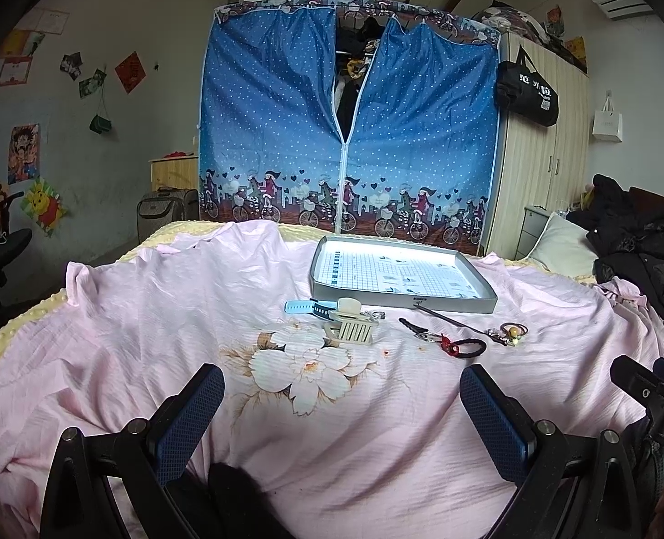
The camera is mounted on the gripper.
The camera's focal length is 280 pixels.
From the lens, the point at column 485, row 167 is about 119 cm away.
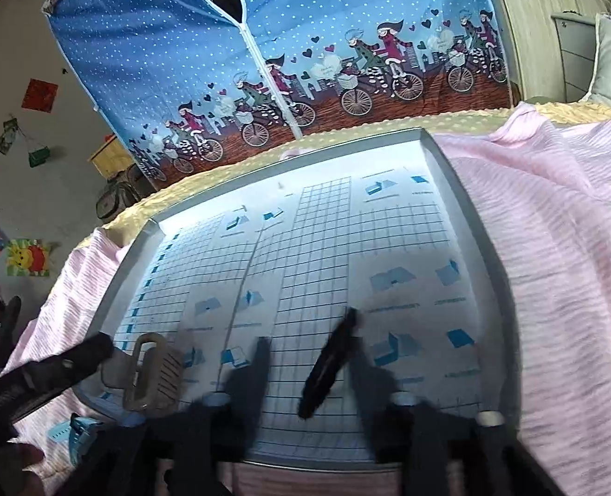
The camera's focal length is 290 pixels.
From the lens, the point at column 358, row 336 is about 15 cm away.
